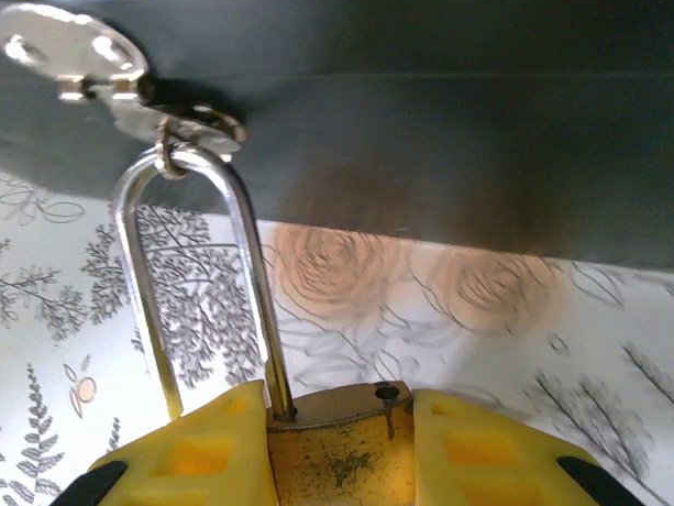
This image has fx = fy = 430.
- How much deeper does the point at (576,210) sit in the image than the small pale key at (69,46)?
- 23 millimetres.
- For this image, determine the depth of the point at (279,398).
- 82 millimetres.
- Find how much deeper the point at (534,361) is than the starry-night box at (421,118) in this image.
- 33 millimetres.
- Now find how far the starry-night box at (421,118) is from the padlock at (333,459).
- 60 millimetres.
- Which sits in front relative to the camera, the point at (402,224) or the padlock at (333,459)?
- The padlock at (333,459).
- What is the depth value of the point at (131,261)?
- 74 millimetres.
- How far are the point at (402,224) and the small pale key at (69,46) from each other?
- 75 millimetres.
